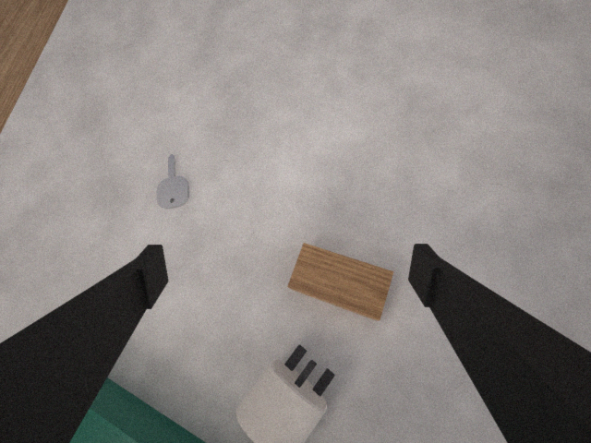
**Question:** Less than 390 millimeters between the lens and the key seen at (x=173, y=188)? (Y/N)
**Answer:** Y.

**Question:** Less than 76 millimeters between the lens and the plug seen at (x=283, y=402)? (Y/N)
**Answer:** N.

**Question:** Less than 83 millimeters between the lens and the block seen at (x=341, y=281)? (Y/N)
**Answer:** N.

